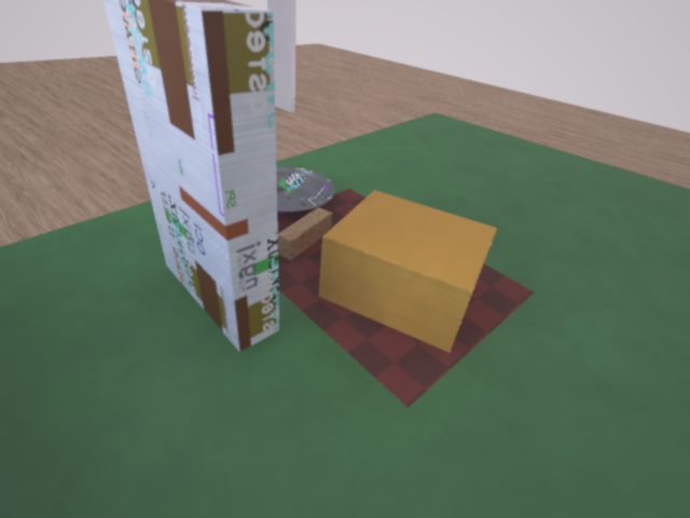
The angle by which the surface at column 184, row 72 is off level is 90 deg.
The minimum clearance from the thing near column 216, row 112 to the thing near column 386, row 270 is 6cm.
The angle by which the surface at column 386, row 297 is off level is 90 deg.
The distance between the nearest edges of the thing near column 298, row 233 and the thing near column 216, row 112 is 6cm.
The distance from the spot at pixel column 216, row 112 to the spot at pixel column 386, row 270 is 18cm.
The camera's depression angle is 36 deg.
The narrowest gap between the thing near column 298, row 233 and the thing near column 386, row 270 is 5cm.
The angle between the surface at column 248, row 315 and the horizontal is 90 deg.
